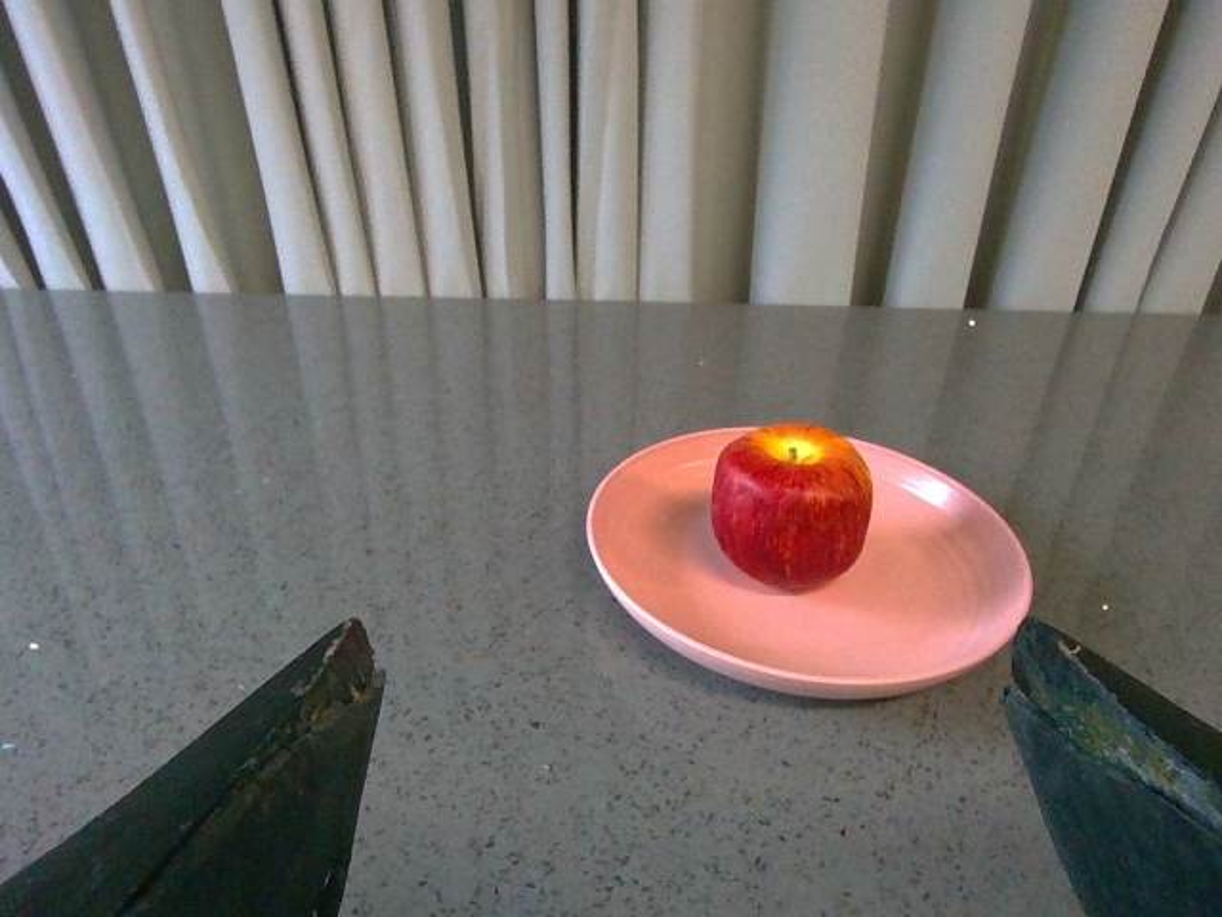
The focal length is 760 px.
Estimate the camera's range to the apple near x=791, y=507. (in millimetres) about 303 millimetres
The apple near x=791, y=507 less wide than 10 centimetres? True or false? true
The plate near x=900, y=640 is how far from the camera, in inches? about 12.3 inches
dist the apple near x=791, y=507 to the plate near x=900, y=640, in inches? about 2.9 inches
